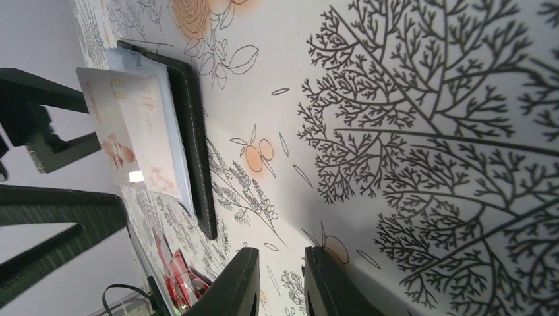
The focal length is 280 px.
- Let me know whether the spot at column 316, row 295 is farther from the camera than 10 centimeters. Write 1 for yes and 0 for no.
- 0
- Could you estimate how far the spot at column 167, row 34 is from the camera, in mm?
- Seen from the camera, the spot at column 167, row 34 lies at a depth of 149 millimeters.
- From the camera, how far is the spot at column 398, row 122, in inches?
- The spot at column 398, row 122 appears at a camera distance of 2.3 inches.
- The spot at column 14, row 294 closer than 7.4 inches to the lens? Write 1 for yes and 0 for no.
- 1
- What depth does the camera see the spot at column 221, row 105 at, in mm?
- The spot at column 221, row 105 sits 121 millimeters from the camera.
